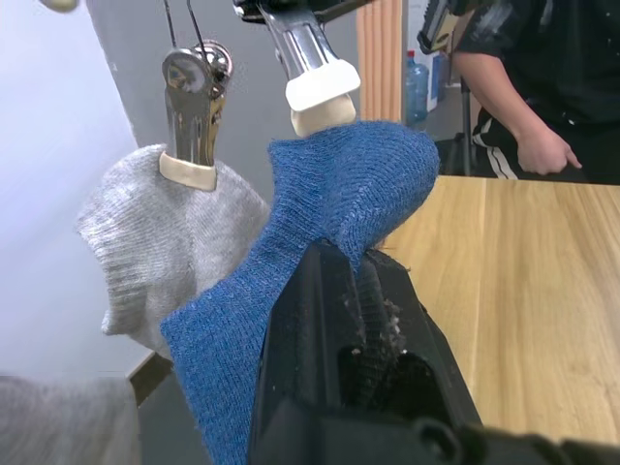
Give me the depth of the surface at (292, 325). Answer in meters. 0.066 meters
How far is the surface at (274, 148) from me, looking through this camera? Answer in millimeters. 127 millimeters
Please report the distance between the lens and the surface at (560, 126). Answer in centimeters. 84.9 centimeters
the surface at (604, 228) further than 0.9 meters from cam no
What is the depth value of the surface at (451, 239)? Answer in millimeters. 410 millimeters
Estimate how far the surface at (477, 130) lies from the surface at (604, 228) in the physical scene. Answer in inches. 22.6 inches
